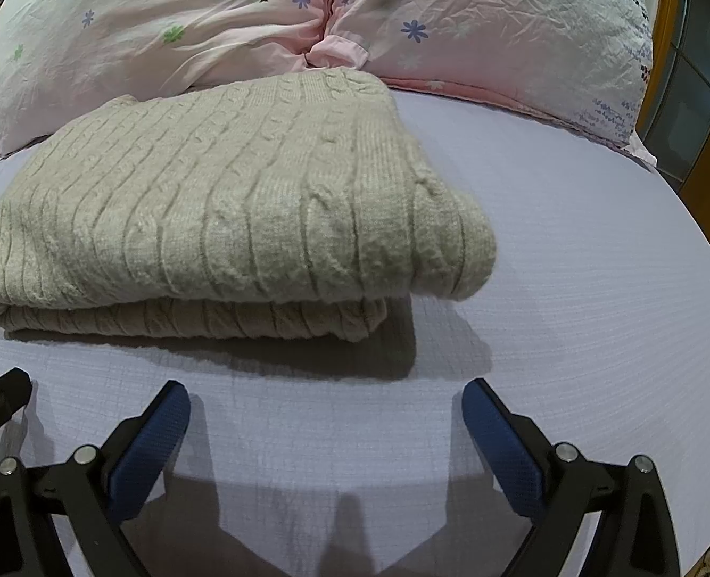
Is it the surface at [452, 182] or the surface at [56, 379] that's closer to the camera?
the surface at [56, 379]
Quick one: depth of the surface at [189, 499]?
8.0 cm
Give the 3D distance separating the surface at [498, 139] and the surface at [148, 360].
29.9 cm
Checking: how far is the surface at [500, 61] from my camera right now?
25.5 cm
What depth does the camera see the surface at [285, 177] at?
8.7 cm
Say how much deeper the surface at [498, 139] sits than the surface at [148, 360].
13.8 cm
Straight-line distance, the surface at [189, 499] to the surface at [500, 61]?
40.9 cm
